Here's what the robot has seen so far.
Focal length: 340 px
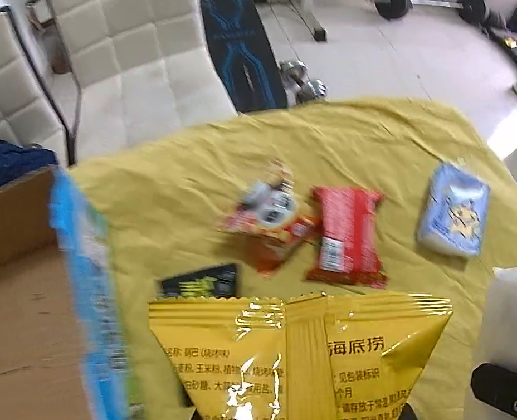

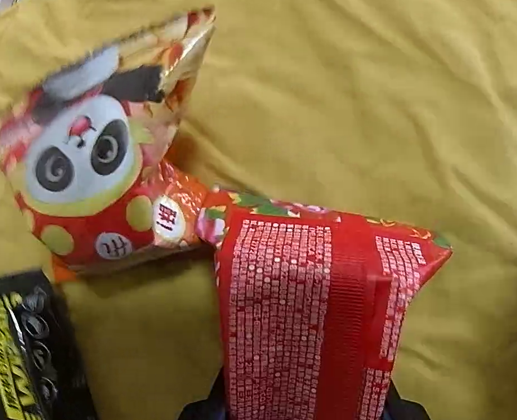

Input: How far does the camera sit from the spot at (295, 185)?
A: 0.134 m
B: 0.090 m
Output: A
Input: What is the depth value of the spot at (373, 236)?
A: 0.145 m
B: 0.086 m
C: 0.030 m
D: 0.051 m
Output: B
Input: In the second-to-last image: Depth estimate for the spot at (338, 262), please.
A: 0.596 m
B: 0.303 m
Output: B
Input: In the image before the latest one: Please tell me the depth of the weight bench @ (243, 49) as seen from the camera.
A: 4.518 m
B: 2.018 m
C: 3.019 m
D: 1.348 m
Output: D
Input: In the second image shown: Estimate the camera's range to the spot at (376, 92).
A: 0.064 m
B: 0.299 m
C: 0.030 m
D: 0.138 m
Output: D
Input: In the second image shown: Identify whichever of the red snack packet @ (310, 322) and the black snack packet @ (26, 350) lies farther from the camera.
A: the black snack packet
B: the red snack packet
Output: A
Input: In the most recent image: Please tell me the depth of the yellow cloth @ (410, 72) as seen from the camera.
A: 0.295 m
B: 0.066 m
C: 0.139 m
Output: C
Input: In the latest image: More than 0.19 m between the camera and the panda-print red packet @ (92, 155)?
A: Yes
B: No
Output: B
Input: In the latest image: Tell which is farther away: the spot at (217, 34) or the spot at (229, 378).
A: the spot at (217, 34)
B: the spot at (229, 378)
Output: A
